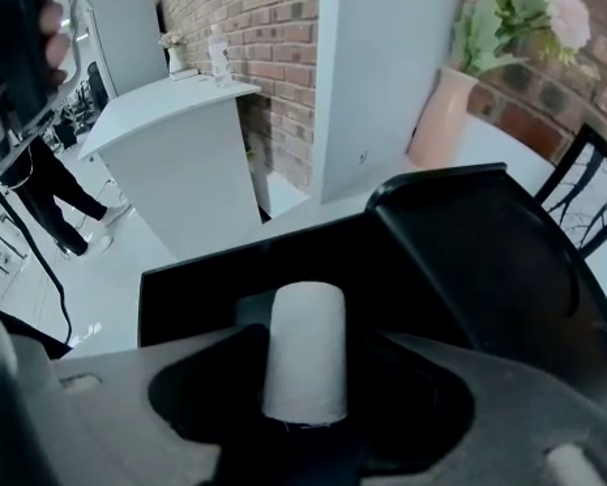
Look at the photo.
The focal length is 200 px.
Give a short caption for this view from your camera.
Gripper view in a room with brick walls
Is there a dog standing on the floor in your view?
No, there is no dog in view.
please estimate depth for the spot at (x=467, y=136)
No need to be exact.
20 cm
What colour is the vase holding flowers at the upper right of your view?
The vase is a peachy pink.
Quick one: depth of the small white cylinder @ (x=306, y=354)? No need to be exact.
8 cm
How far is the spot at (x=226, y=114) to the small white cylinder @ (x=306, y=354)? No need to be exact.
59 cm
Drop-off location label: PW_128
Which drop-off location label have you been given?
PW_128
